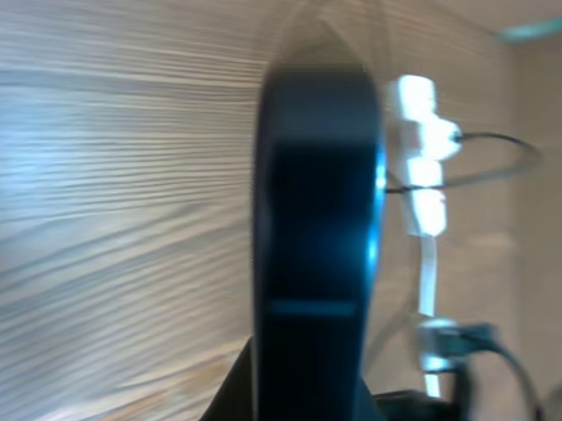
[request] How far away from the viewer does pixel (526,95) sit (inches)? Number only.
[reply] 32.6
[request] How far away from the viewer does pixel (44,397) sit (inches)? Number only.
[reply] 10.2
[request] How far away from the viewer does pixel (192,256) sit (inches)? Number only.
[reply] 13.1
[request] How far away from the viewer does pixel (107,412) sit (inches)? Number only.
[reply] 11.3
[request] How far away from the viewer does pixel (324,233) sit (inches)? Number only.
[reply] 1.9
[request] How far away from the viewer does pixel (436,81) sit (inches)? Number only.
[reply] 24.4
